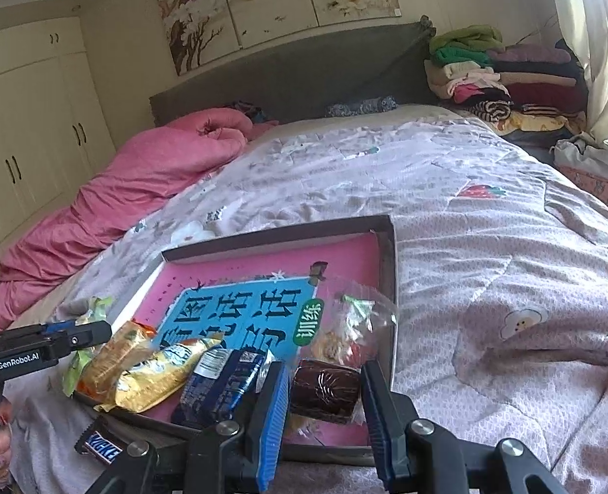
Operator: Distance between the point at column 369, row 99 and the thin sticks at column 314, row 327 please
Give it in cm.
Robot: No thin sticks in view, so I can't say.
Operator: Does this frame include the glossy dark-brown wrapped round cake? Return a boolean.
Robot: True
